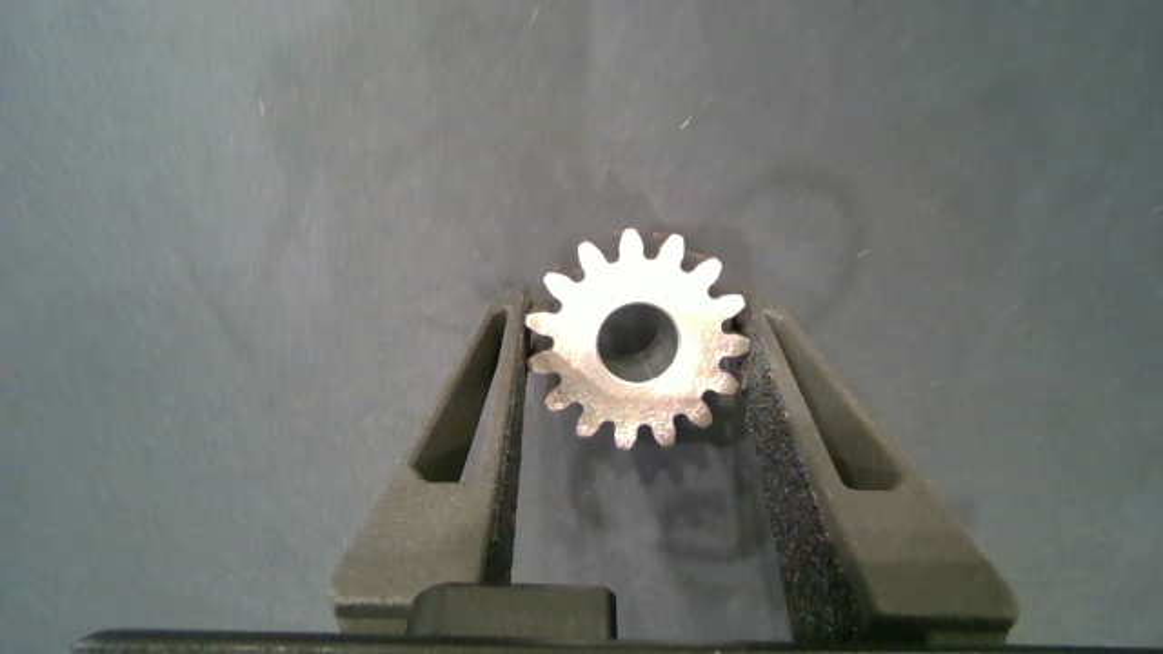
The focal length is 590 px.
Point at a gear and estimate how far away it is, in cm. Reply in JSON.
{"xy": [631, 375], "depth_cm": 13.2}
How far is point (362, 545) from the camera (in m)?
0.068
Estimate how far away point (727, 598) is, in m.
0.162
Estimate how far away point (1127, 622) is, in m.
0.163
